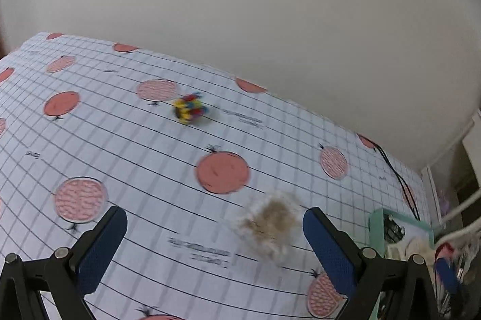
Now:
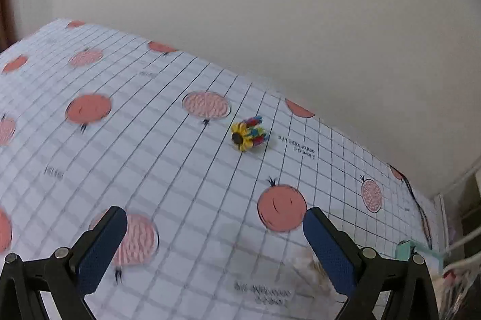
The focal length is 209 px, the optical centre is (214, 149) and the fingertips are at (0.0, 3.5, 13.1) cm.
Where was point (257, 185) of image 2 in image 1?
[196, 152]
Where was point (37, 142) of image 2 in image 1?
[21, 134]
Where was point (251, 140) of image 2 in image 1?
[189, 113]
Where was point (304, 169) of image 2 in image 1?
[250, 138]
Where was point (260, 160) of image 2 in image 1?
[200, 131]
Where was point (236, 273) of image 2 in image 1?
[171, 230]
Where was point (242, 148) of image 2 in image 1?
[183, 121]
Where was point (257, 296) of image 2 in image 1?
[193, 253]
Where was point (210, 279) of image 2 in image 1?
[147, 235]
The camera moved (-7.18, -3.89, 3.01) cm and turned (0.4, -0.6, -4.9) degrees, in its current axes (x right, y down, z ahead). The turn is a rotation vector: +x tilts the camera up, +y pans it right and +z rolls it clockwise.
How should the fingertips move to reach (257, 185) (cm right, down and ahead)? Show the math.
In image 1: (196, 152)
Lens distortion: small
Corrected for the turn = (196, 152) rotated by (-0.4, 0.6, 4.9) degrees = (198, 152)
Shift in x = 198 - 257 = -59 px
Pixels from centre = 198 - 214 = -16 px
Depth = (focal length × move right - pixels from centre × move ahead) / shift = (209 × (-7.18) - (-16) × 3.01) / (-59) = (-1500.62 - (-48.16)) / (-59) = -1452.46 / (-59) = 24.6 cm
Right of the camera ≈ 5.2 cm
Down from the camera ≈ 4.4 cm
From the fingertips = (right, down, depth) - fingertips = (5.2, 4.4, 24.6) - (0.0, 3.5, 13.1) = (5.2, 0.9, 11.5) cm
Would closing now pinch that exact spot? no
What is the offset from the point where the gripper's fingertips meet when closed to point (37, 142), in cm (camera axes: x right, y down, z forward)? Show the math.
In image 1: (21, 134)
Lens distortion: too large to triangulate
Depth ≈ 20.1 cm
Right of the camera ≈ -23.1 cm
Down from the camera ≈ -0.9 cm
From the fingertips = (right, down, depth) - fingertips = (-23.1, -0.9, 20.1) - (0.0, 3.5, 13.1) = (-23.1, -4.4, 7.0) cm
Would closing now pinch that exact spot? no
